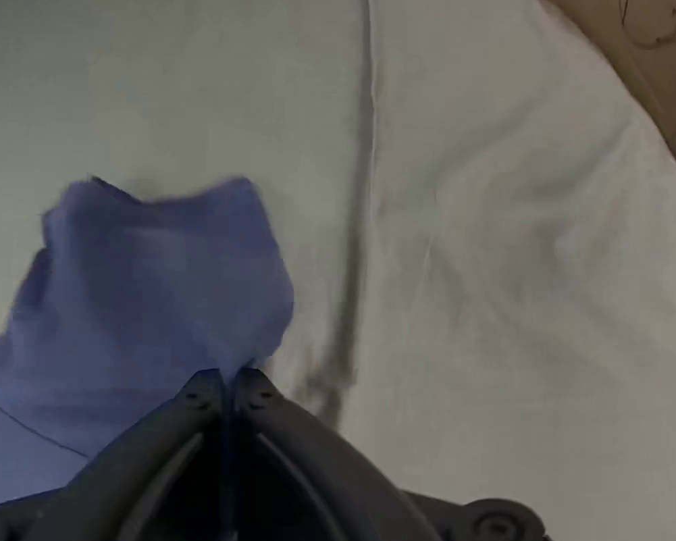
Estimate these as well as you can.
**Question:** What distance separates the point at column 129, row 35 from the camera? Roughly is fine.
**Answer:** 305mm, roughly.

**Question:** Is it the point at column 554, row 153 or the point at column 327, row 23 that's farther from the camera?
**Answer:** The point at column 327, row 23 is the more distant one.

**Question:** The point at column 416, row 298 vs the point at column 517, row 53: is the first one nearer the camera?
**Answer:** Yes

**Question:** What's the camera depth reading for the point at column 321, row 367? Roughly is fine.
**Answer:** About 198mm from the camera.

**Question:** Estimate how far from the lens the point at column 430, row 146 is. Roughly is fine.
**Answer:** Approximately 269mm.

